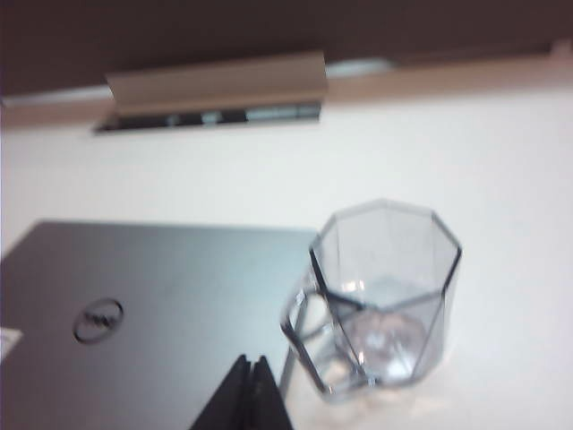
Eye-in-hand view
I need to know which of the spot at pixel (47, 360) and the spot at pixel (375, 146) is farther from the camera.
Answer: the spot at pixel (375, 146)
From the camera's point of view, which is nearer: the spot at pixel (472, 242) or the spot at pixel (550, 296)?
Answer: the spot at pixel (550, 296)
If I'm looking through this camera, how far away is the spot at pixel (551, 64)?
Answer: 538mm
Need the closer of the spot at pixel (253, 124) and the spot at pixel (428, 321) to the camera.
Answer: the spot at pixel (428, 321)
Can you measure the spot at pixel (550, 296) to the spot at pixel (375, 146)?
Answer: 243mm
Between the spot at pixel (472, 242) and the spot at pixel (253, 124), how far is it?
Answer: 341mm
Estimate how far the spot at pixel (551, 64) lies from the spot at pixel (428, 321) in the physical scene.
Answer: 492mm
